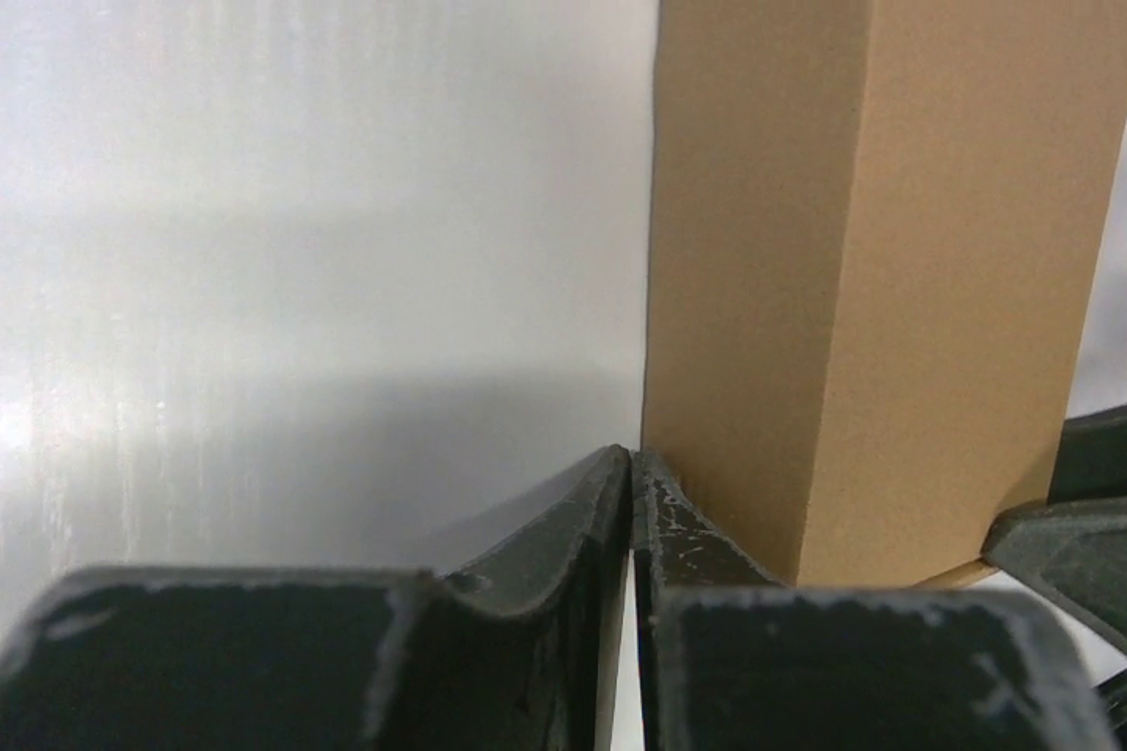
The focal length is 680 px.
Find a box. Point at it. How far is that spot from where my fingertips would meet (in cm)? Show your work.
Where the fingertips would meet: pixel (630, 459), depth: about 14.9 cm
Box: pixel (888, 132), depth: about 10.5 cm
Ahead = object depth - fingertip depth = 10.5 - 14.9 = -4.4 cm
Right of the fingertips: about 4.2 cm
Down from the fingertips: about -5.6 cm
Total distance = sqrt(ahead^2 + right^2 + down^2) = sqrt((-4.4)^2 + 4.2^2 + (-5.6)^2) = 8.3 cm
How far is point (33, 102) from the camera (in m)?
0.085
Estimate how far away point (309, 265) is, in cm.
10.7
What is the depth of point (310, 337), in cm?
11.0
